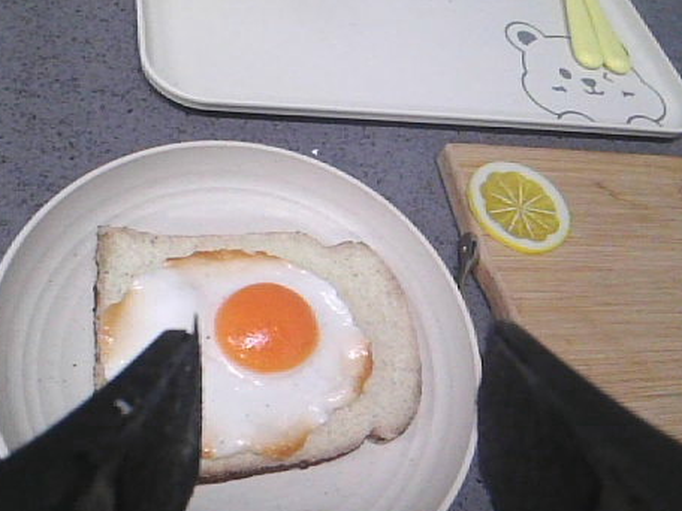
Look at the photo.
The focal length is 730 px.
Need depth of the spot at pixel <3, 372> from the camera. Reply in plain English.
The camera sees the spot at pixel <3, 372> at a depth of 26.4 cm.

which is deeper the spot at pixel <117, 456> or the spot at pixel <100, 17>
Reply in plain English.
When the spot at pixel <117, 456> and the spot at pixel <100, 17> are compared by camera distance, the farther is the spot at pixel <100, 17>.

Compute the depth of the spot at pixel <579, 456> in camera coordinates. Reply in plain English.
As far as I can tell, the spot at pixel <579, 456> is 8.5 cm from the camera.

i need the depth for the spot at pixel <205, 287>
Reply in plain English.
In camera coordinates, the spot at pixel <205, 287> has a depth of 30.0 cm.

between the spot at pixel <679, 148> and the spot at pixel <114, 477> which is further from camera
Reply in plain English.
In terms of distance to the camera, between the spot at pixel <679, 148> and the spot at pixel <114, 477> the larger belongs to the spot at pixel <679, 148>.

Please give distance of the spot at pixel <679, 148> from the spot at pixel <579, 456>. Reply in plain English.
Straight-line distance, the spot at pixel <679, 148> to the spot at pixel <579, 456>: 46.3 cm.

